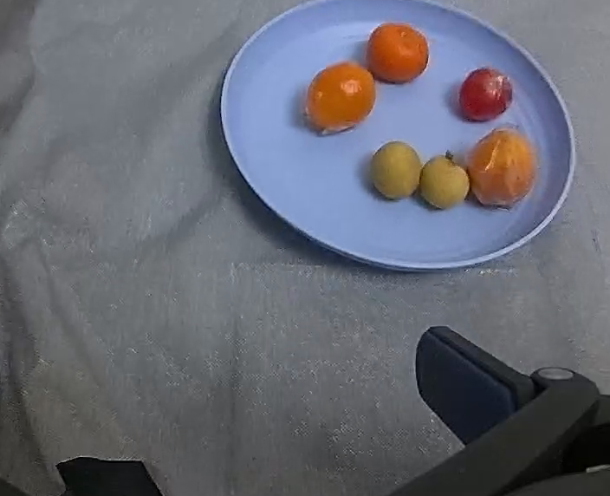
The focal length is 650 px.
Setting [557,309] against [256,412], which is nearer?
[256,412]

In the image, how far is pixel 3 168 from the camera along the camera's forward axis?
0.333 metres

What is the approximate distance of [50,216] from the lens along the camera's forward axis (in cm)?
32.4

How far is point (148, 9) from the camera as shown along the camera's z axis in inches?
16.50

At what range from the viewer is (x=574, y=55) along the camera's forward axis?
0.416m

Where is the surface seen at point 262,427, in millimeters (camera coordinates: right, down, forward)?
(-18, 82, 285)

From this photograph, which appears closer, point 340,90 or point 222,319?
point 222,319

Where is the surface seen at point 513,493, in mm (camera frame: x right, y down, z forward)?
(25, 29, 69)

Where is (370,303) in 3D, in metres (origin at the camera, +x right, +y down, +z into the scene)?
(0.032, 0.027, 0.316)

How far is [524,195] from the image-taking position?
0.338m

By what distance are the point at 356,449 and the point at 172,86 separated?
0.236 metres

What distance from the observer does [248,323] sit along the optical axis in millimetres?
307

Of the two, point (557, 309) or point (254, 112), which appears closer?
point (557, 309)

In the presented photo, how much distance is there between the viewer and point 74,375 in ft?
0.936

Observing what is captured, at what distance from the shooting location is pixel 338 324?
30.9cm

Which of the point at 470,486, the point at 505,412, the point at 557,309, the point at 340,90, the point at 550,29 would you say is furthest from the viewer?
the point at 550,29

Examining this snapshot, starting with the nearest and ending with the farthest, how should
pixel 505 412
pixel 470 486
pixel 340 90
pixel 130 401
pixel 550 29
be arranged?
pixel 470 486, pixel 505 412, pixel 130 401, pixel 340 90, pixel 550 29

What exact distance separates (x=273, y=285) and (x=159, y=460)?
0.330 ft

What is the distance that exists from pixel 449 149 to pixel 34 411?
0.261 meters

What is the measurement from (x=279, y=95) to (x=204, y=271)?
120 mm

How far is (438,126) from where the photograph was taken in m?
0.372

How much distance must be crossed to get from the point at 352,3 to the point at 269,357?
236 millimetres

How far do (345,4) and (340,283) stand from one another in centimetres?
19.1
